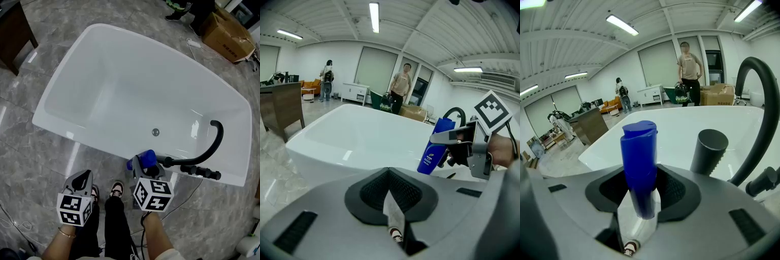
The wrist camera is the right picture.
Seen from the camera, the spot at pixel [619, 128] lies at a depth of 0.60m.
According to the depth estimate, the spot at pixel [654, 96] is 3.00m from the camera.
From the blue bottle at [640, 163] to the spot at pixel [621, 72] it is 4.70m.
